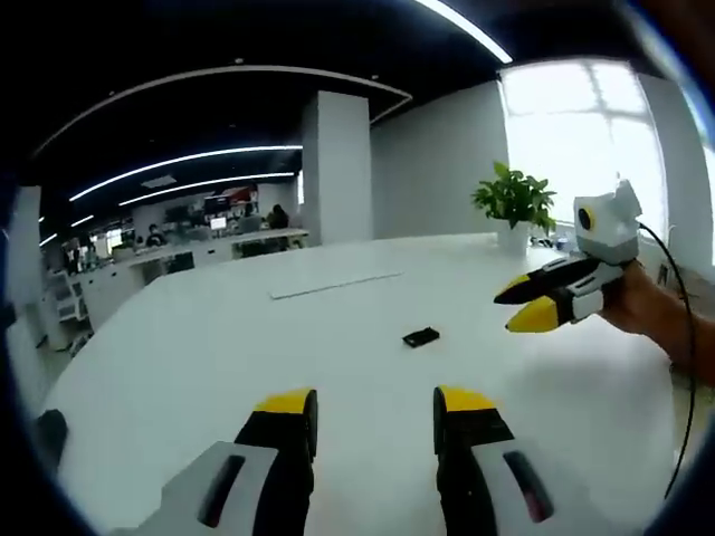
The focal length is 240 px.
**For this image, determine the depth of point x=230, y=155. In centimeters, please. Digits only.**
392.8

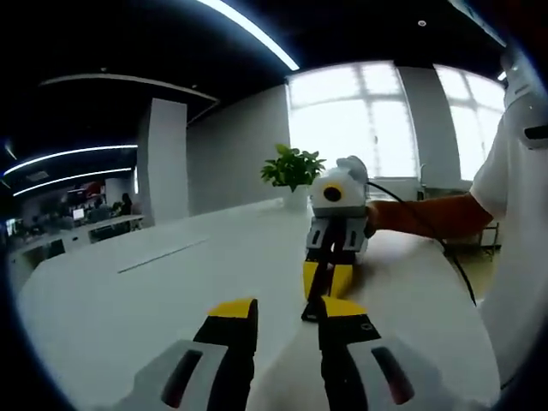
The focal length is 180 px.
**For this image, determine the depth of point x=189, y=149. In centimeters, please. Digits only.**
338.2

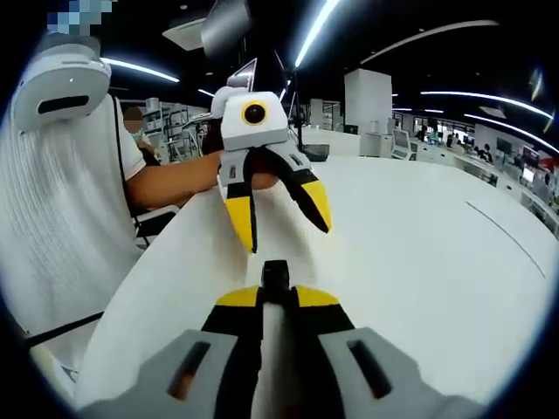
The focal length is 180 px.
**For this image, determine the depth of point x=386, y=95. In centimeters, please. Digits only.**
361.8

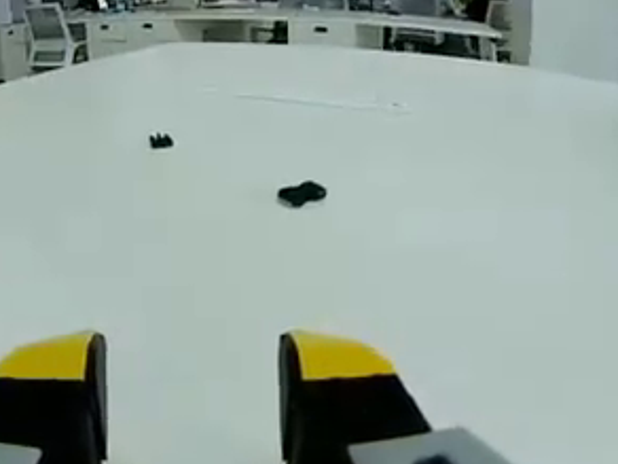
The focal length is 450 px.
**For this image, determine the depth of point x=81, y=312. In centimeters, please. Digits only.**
19.1

